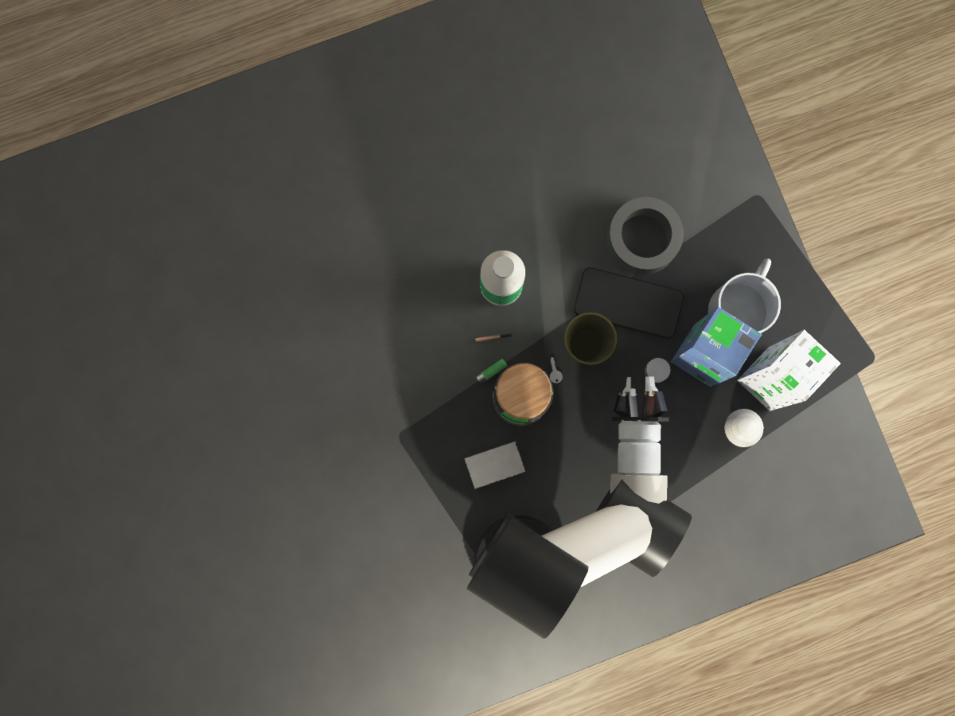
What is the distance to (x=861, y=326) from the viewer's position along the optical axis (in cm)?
270.2

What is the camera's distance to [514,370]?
1.789 m

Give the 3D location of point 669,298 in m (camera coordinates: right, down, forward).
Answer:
(0.294, -0.091, 1.930)

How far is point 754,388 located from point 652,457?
0.730 ft

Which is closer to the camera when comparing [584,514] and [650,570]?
[650,570]

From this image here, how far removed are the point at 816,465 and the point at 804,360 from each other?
0.263m

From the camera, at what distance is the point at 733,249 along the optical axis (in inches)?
76.65

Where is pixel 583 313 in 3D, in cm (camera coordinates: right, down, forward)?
(15.6, -6.5, 184.8)

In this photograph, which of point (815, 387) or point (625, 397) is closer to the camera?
point (815, 387)

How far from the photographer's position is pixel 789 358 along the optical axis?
5.627 feet

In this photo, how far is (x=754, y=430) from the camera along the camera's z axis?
1862 mm

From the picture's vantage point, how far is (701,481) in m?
1.910

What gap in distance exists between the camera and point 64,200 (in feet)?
6.410

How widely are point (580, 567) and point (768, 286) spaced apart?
0.585 meters

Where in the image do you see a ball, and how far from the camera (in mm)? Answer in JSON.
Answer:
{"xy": [743, 427], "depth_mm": 1861}

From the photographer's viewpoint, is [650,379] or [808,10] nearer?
[650,379]

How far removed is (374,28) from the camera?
1985mm

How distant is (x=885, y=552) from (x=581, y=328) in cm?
111.1
